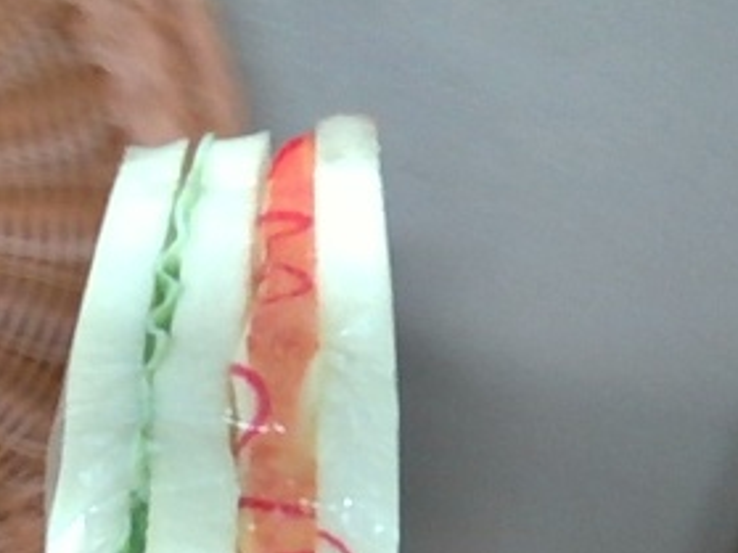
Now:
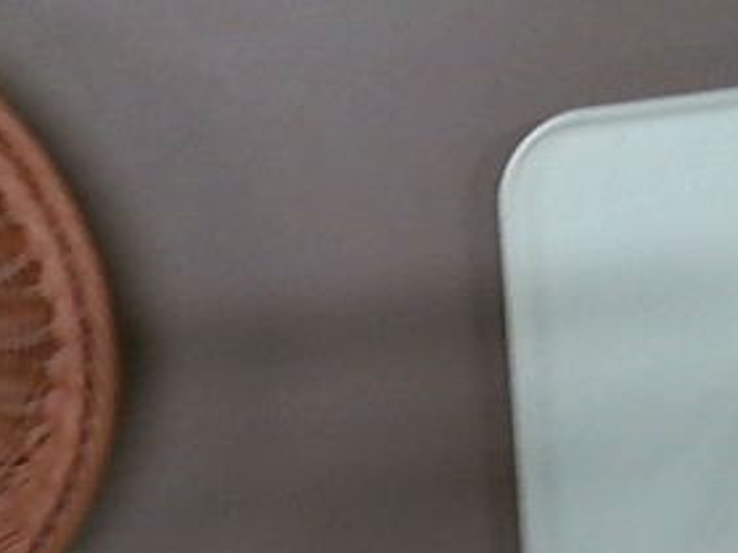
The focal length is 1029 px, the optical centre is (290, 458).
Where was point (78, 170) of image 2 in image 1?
hidden
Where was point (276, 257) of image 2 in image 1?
[467, 380]
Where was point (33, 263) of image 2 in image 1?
hidden
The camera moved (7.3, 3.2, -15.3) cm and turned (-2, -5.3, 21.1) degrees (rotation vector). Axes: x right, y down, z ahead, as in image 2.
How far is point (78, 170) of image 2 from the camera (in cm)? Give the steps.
Same point in image 1: hidden, so can't triangulate
Estimated depth ≈ 44.4 cm
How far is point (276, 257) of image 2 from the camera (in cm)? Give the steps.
Same point in image 1: (467, 380)
Lens distortion: small
Corrected for the turn = (467, 380) rotated by (2, 5.3, -21.1) degrees = (518, 265)
Disparity in x = 518 - 276 = 242 px
Pixels from centre = 518 - 290 = 228 px
Depth = (focal length * move right - pixels from centre * move ahead) / disparity = (1029 * 7.3 - 228 * (-15.3)) / 242 = (7511.7 - (-3488.4)) / 242 = 11000.1 / 242 = 45.5 cm
